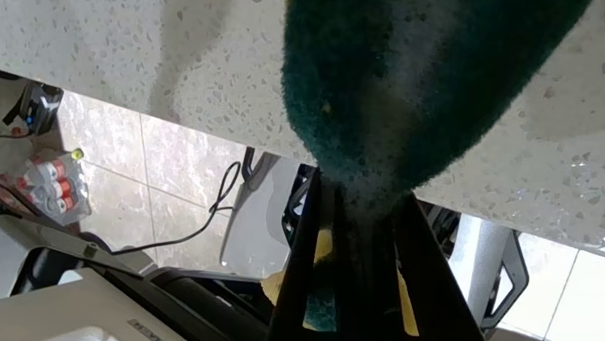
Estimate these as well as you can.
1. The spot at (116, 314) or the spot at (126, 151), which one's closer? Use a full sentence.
Of the spot at (116, 314) and the spot at (126, 151), the one nearer the lens is the spot at (116, 314).
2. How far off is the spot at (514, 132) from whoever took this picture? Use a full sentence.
Relative to the camera, the spot at (514, 132) sits at a depth of 17.7 cm.
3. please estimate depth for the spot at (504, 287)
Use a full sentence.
The camera sees the spot at (504, 287) at a depth of 95.6 cm.
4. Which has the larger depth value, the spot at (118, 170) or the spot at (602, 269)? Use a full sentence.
Comparing how far the spot at (118, 170) and the spot at (602, 269) are from the camera, the farther is the spot at (118, 170).
